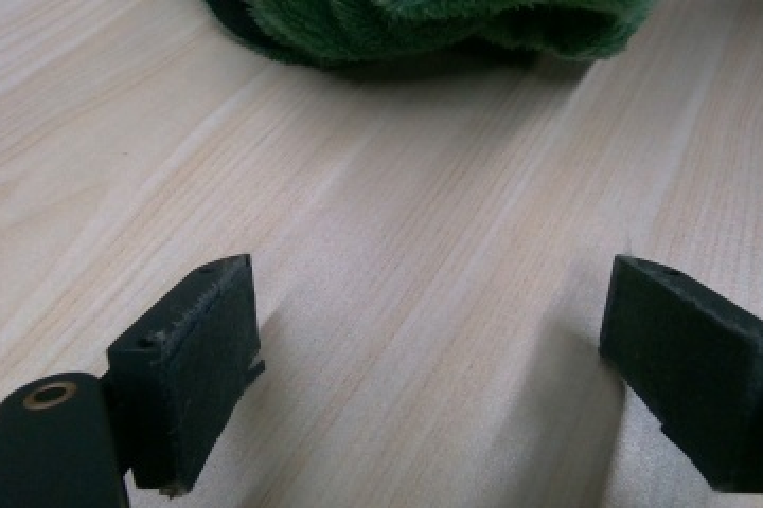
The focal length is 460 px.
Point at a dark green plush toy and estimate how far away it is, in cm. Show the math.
Position in the image: (316, 32)
Opposite edges: (236, 33), (630, 33)
Span in pixels = 630 - 236 = 394 px
True span ≈ 11.9 cm
Distance = focal length * true span / span in pixels = 460 * 11.9 / 394 = 13.9 cm
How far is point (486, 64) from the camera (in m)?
0.148
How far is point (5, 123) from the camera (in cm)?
13.6
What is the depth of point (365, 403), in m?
0.098
